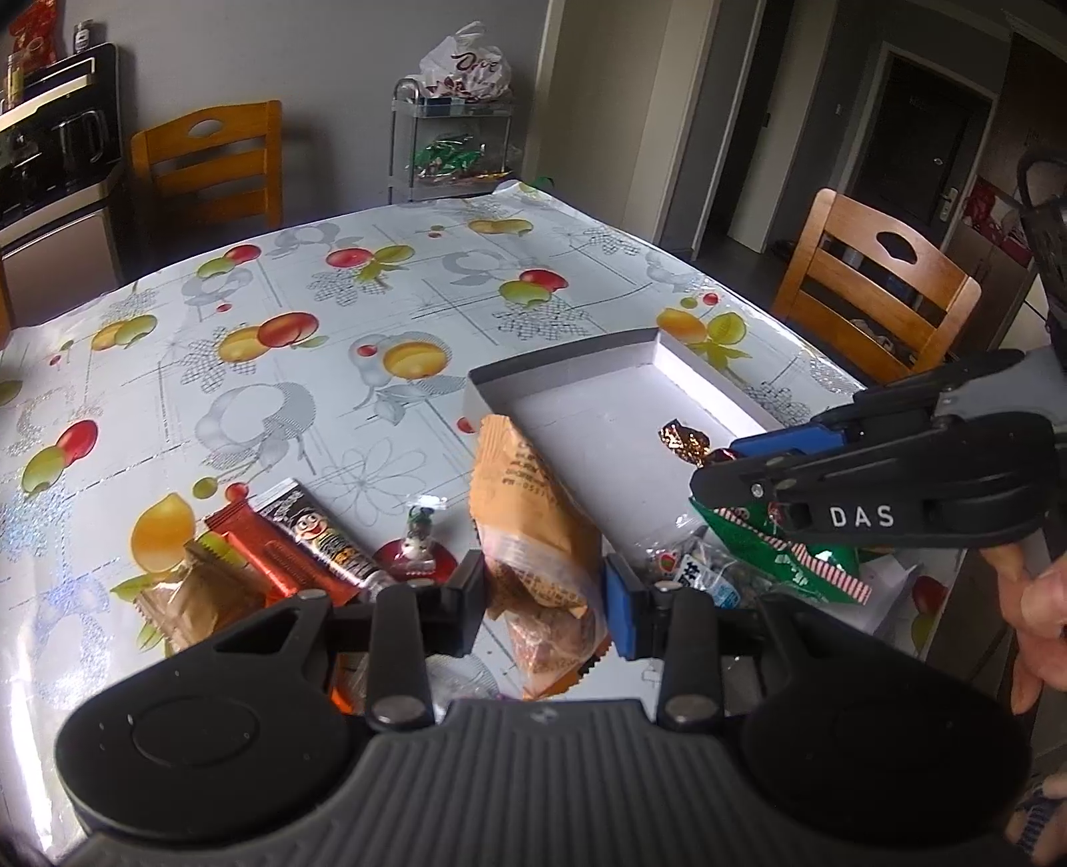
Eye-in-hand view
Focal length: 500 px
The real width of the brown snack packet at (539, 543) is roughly 3.4 centimetres.
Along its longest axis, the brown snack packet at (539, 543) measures 7.7 centimetres.
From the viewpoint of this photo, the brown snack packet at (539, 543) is 13.6 centimetres away.
